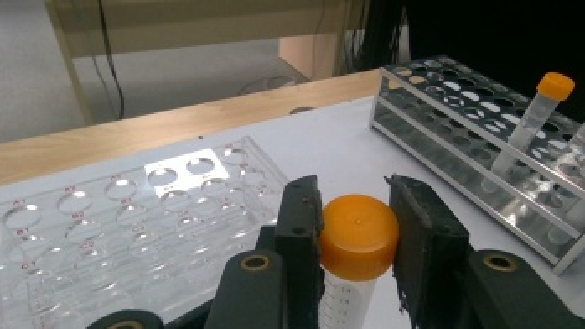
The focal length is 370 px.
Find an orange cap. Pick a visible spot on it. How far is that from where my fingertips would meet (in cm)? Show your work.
Where the fingertips would meet: pixel (348, 208), depth ≈ 11.2 cm
Orange cap: pixel (555, 86), depth ≈ 25.4 cm
Ahead = object depth - fingertip depth = 25.4 - 11.2 = 14.2 cm
Right of the fingertips ≈ 15.8 cm
Down from the fingertips ≈ -8.3 cm
Straight-line distance = √(ahead² + right² + down²) = √(14.2² + 15.8² + (-8.3)²) = 22.8 cm
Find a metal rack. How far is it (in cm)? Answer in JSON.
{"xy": [446, 113], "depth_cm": 32.9}
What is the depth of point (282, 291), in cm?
6.5
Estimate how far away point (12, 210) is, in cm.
18.8
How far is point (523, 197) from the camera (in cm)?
29.2
